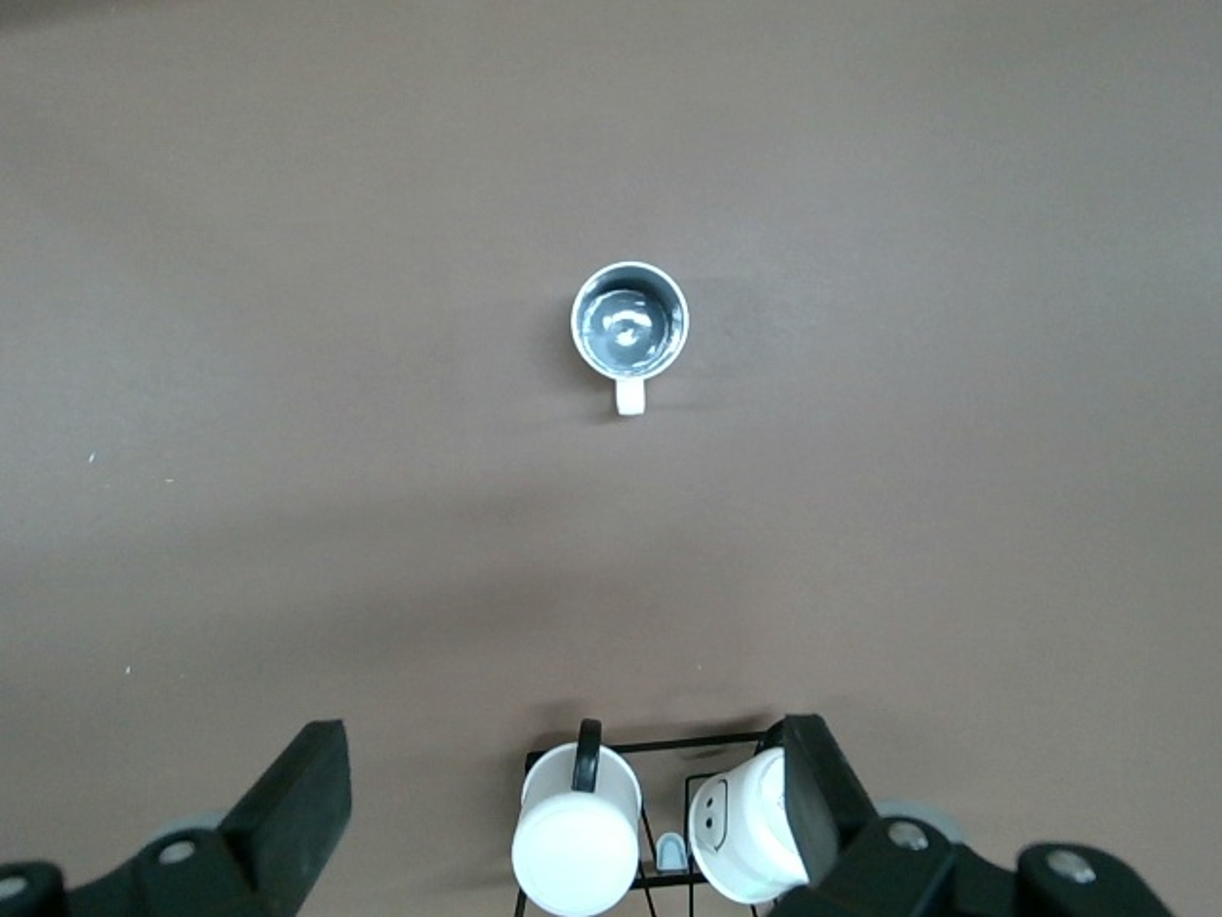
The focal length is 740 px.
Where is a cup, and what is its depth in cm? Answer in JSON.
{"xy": [575, 839], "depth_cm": 49.7}
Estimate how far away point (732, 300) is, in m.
0.607
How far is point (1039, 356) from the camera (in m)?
0.613
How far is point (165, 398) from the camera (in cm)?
61.2
